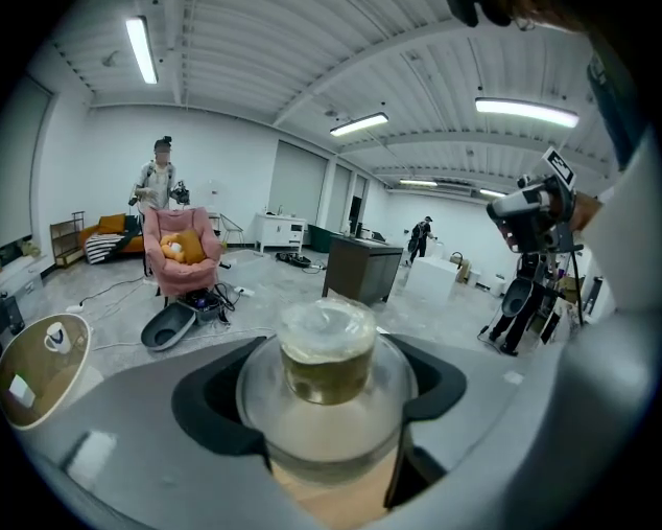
Q: Point x=442, y=265 — depth?
A: Relative to the camera, point x=442, y=265 sits at a depth of 2.50 meters.
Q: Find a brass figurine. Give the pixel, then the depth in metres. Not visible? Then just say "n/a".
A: n/a
Q: Please tell me the depth of point x=276, y=297 as seen from the camera.
A: The z-distance from the camera to point x=276, y=297 is 1.67 meters.
